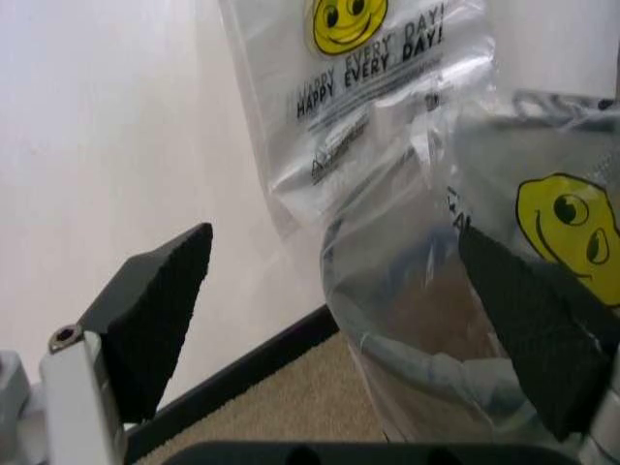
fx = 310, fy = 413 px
is the bagged bin seen at (426, 320) closer than 0.14 metres to the camera
Return a boolean. false
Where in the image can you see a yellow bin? no yellow bin visible
